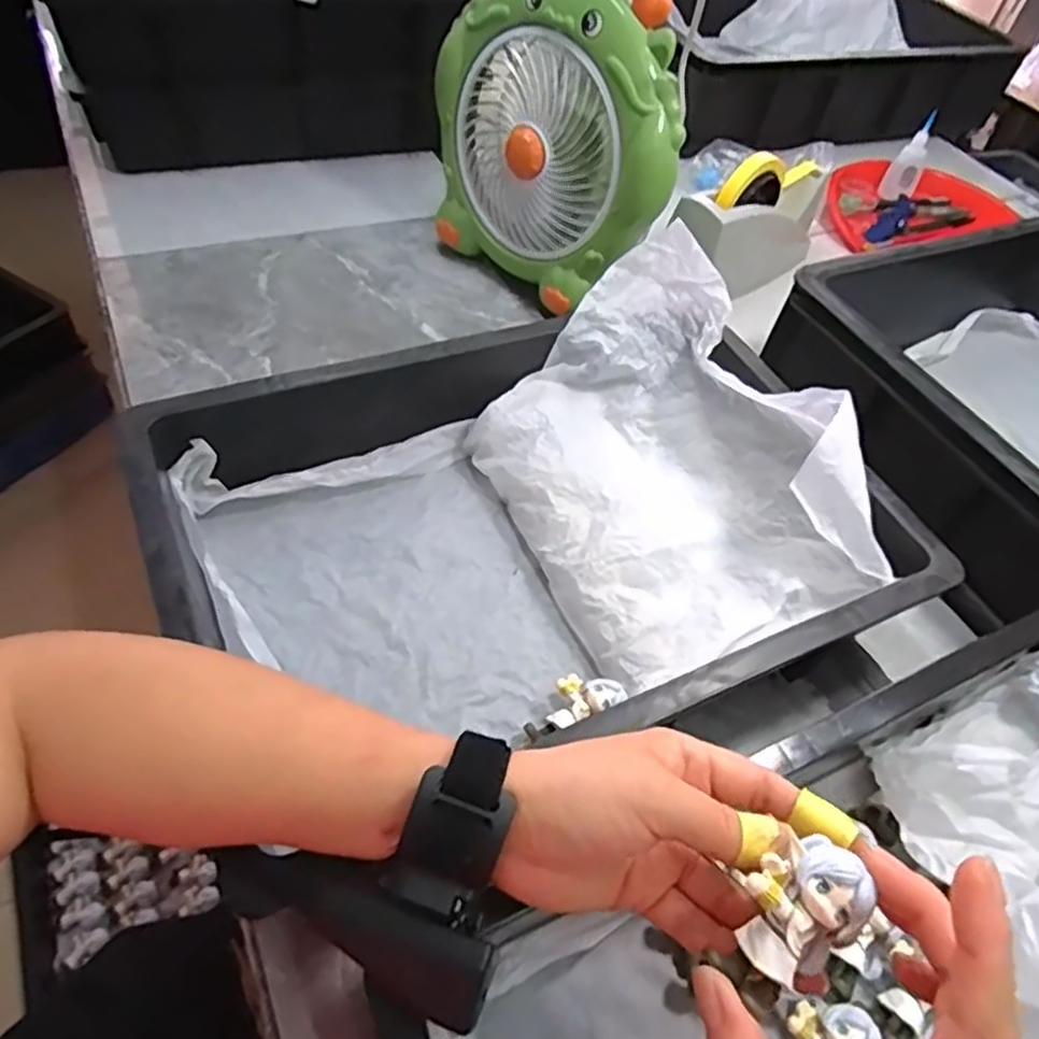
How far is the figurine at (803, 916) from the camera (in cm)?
25.2
